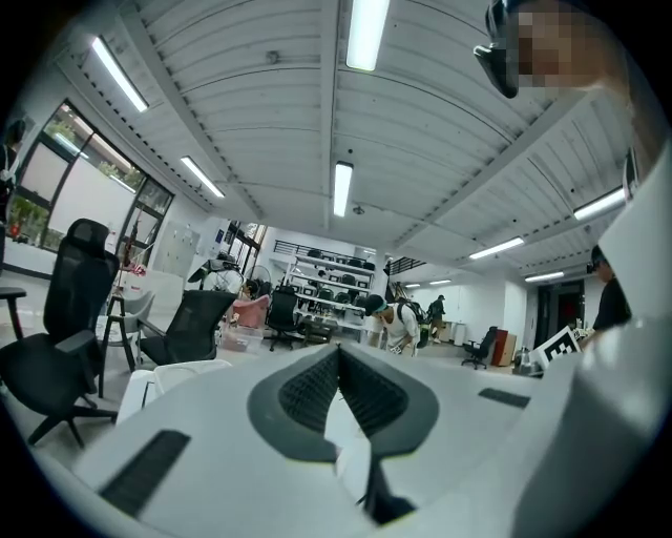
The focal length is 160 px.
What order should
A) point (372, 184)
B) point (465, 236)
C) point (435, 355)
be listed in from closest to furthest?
1. point (372, 184)
2. point (465, 236)
3. point (435, 355)

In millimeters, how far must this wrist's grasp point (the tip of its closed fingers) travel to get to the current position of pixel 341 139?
2165

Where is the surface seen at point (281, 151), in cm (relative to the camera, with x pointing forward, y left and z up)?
(188.6, 78.7, 164.5)

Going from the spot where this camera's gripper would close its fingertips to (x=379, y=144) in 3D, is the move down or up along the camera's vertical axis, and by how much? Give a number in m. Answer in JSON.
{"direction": "up", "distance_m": 1.496}

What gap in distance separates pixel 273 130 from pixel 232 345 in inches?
114.87

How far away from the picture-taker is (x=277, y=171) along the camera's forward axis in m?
2.31

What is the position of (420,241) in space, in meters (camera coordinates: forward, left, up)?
(3.636, -2.067, 0.650)

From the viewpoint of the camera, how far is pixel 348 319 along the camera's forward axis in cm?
344.0

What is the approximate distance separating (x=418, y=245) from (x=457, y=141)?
295.5 centimetres

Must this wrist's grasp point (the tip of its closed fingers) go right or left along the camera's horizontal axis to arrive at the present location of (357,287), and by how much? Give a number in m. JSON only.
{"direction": "right", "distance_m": 0.437}

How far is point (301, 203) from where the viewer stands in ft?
10.34

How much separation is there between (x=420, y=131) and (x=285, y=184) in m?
2.29

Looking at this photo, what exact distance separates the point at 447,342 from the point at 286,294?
571.4 centimetres

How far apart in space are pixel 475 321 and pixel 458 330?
658 millimetres

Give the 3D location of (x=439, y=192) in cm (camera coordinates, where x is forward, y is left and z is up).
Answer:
(201.1, -153.9, 112.4)

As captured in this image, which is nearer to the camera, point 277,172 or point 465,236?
point 277,172

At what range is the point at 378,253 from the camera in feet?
13.13

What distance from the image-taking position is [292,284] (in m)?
3.48

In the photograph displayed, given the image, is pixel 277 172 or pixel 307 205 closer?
pixel 277 172

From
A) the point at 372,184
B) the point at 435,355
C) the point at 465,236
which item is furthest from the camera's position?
the point at 435,355

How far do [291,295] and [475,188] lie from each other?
3.45m

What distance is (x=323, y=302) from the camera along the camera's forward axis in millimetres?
3283

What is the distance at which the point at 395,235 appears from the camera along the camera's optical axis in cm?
372.5

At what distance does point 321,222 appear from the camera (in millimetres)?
3841

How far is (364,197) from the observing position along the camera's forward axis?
2611 millimetres

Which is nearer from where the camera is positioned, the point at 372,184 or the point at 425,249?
the point at 372,184

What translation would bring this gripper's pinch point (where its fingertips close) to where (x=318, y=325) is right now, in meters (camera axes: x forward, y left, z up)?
(2.644, 0.346, -0.999)
